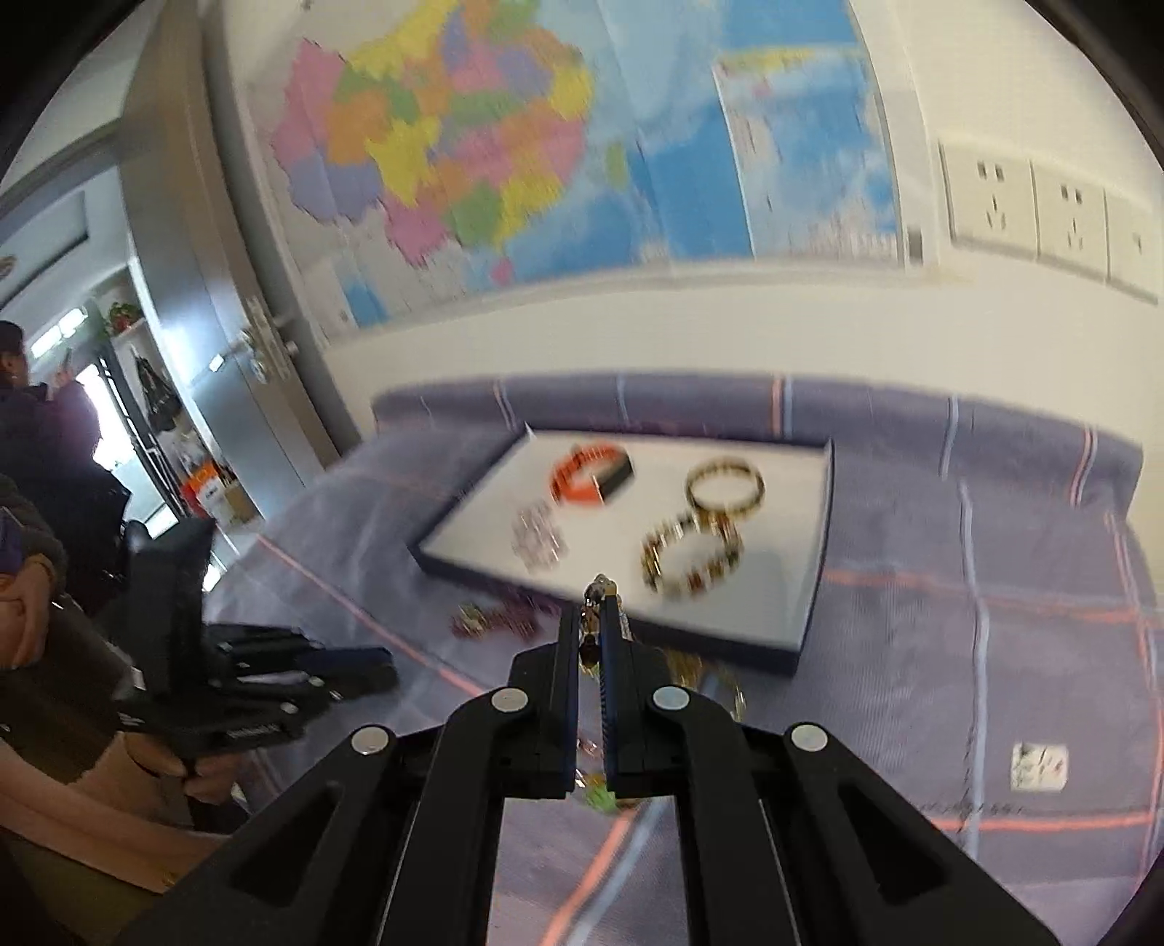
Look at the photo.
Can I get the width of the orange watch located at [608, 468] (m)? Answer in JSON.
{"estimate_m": 0.070}

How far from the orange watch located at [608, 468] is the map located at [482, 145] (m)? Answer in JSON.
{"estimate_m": 0.371}

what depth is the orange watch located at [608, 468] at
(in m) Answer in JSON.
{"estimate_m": 0.363}

